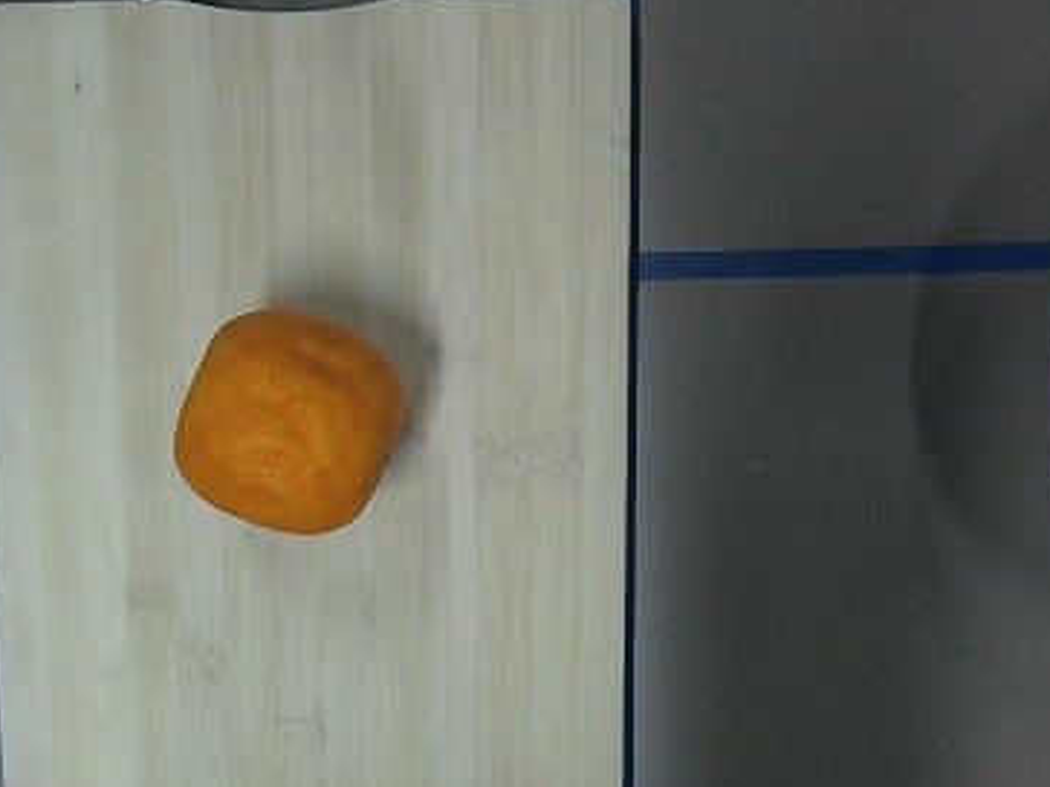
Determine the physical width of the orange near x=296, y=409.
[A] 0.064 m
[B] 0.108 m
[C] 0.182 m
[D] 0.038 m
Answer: A
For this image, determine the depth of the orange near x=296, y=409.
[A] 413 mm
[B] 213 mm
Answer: A
